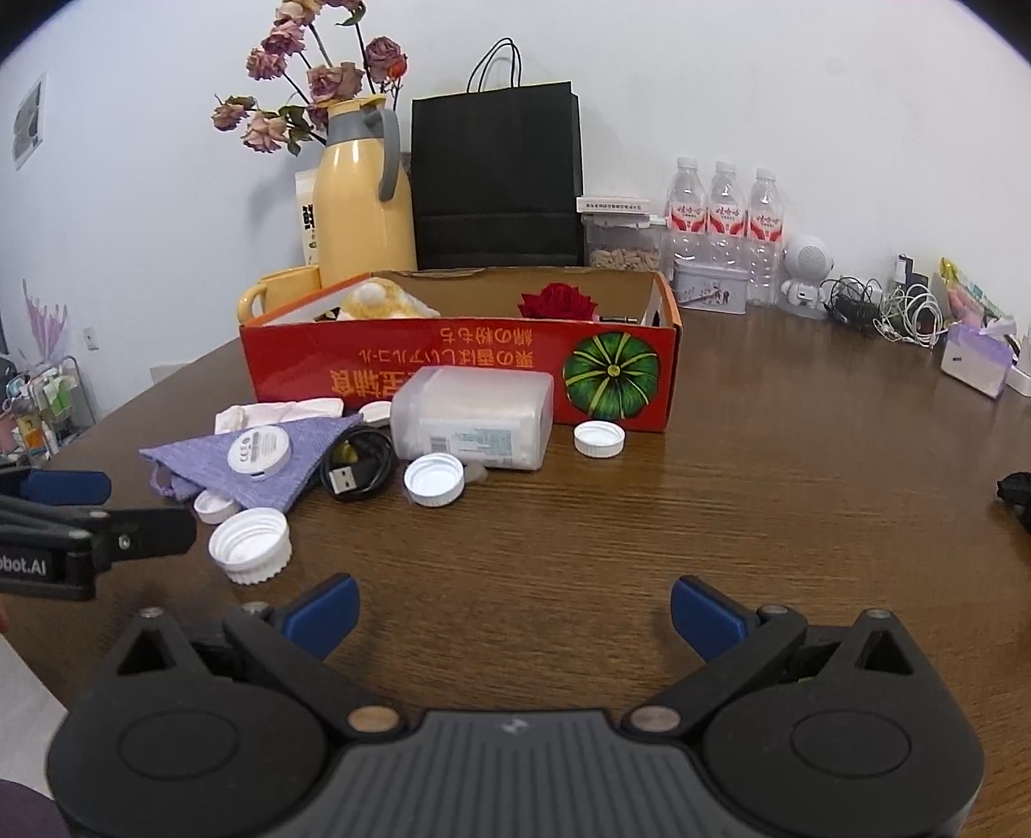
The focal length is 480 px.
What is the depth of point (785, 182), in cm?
57.4
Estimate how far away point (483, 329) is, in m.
0.283
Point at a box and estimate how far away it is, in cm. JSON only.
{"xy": [610, 370], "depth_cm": 28.0}
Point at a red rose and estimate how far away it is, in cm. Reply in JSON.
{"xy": [560, 301], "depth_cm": 32.6}
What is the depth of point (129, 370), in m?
1.120
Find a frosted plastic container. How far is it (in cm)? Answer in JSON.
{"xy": [491, 417], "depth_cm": 24.5}
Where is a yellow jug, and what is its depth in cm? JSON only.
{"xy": [363, 193], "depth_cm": 51.4}
